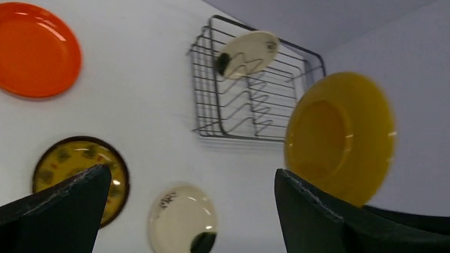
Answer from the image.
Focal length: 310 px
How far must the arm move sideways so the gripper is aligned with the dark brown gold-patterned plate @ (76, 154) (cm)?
left 19.7 cm
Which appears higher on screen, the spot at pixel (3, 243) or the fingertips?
the fingertips
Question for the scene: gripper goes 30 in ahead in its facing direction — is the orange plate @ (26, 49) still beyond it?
nope
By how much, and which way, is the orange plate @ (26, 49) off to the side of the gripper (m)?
left 0.272 m
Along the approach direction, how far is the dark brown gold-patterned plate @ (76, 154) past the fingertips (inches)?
8.1 in
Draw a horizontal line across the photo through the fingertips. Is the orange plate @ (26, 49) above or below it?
above
